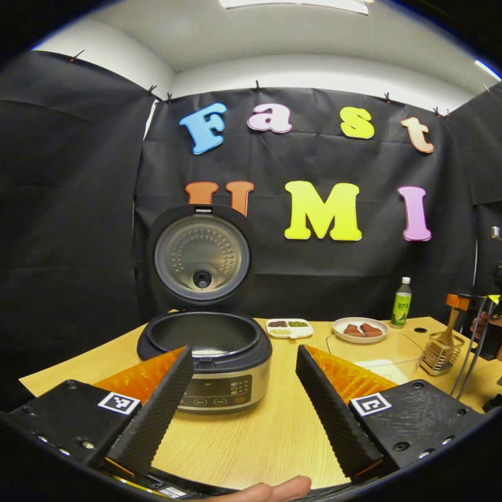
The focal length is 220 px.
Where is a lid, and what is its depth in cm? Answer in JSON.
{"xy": [207, 227], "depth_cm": 40.8}
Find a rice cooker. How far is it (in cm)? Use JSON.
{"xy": [238, 364], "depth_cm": 27.0}
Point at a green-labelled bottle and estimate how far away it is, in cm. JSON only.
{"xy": [402, 297], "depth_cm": 65.1}
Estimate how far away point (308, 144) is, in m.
0.922
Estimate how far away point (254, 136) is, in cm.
96.3
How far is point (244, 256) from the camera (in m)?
0.421
